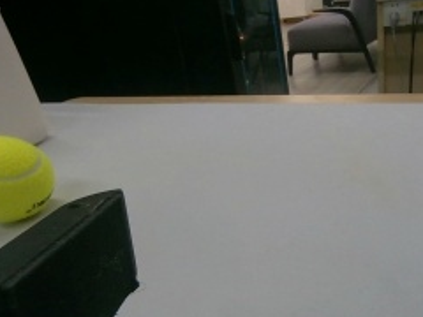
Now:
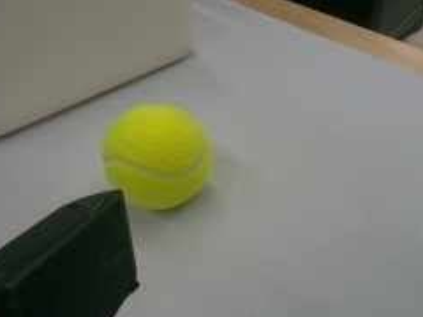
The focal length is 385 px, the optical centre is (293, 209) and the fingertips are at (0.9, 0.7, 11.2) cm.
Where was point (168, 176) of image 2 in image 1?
[9, 179]
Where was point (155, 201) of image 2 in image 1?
[3, 206]
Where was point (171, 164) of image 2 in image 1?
[9, 168]
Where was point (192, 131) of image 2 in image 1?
[27, 144]
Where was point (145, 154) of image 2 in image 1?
out of view
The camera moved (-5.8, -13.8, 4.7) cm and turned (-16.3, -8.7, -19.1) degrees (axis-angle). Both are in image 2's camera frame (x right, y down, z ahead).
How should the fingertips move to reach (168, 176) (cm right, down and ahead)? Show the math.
Same point in image 1: (9, 179)
Lens distortion: small
Without the rotation = (9, 179) rotated by (16.3, 8.7, 19.1) degrees = (111, -12)
Shift in y = -12 - 176 = -188 px
Pixels from centre = -12 - 209 = -221 px
Depth = (focal length × move down - pixels from centre × move ahead) / shift = (385 × (-13.8) - (-221) × 4.7) / (-188) = (-5313 - (-1038.7)) / (-188) = -4274.3 / (-188) = 22.7 cm
Right of the camera = (x - centre x) × depth / focal length = (168 - 293) × 22.7 / 385 = -7.4 cm
Down from the camera = (y - centre y) × depth / focal length = (176 - 209) × 22.7 / 385 = -1.9 cm
Offset = (right, down, depth) - fingertips = (-7.4, -1.9, 22.7) - (0.9, 0.7, 11.2) = (-8.3, -2.6, 11.5) cm
Between the fingers? no
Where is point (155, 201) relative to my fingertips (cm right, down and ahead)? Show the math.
Same point in image 1: (3, 206)
Lens distortion: small
Without the rotation = (3, 206) rotated by (16.3, 8.7, 19.1) degrees = (102, 15)
Shift in y = 15 - 201 = -186 px
Pixels from centre = 15 - 209 = -194 px
Depth = (focal length × move down - pixels from centre × move ahead) / shift = (385 × (-13.8) - (-194) × 4.7) / (-186) = (-5313 - (-911.8)) / (-186) = -4401.2 / (-186) = 23.7 cm
Right of the camera = (x - centre x) × depth / focal length = (155 - 293) × 23.7 / 385 = -8.5 cm
Down from the camera = (y - centre y) × depth / focal length = (201 - 209) × 23.7 / 385 = -0.5 cm
Offset = (right, down, depth) - fingertips = (-8.5, -0.5, 23.7) - (0.9, 0.7, 11.2) = (-9.4, -1.2, 12.5) cm
Between the fingers? no
